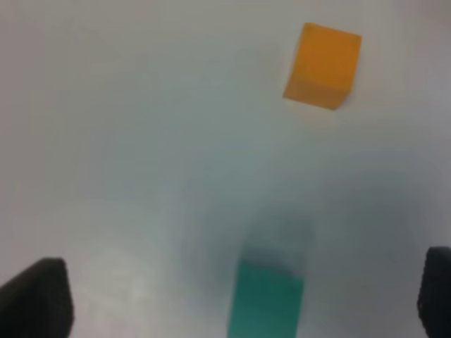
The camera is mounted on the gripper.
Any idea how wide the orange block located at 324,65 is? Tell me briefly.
Side to side, the width of the orange block located at 324,65 is about 1.6 inches.
